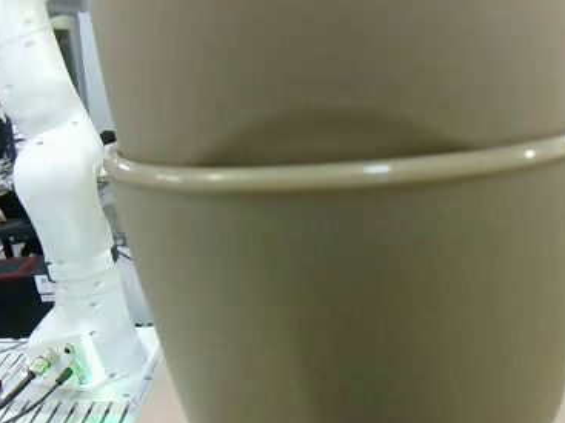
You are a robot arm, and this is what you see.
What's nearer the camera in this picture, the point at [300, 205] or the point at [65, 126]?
The point at [300, 205].
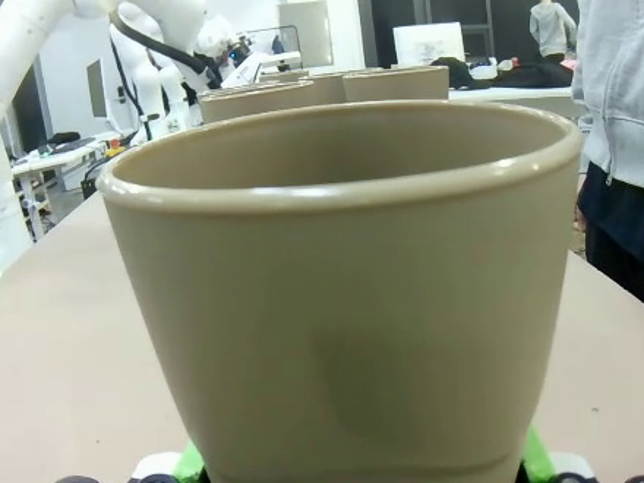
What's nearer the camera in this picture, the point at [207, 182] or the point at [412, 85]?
The point at [207, 182].
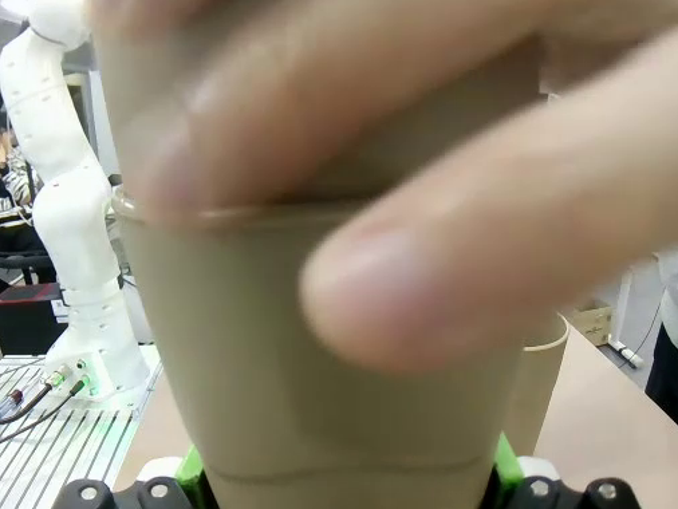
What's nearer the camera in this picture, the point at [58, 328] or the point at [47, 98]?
The point at [47, 98].
